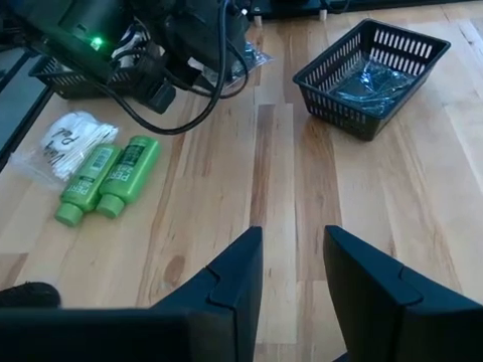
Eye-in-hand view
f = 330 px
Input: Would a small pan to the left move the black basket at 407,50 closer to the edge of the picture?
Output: yes
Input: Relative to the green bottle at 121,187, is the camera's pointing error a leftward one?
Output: no
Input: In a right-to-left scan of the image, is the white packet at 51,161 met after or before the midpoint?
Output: after
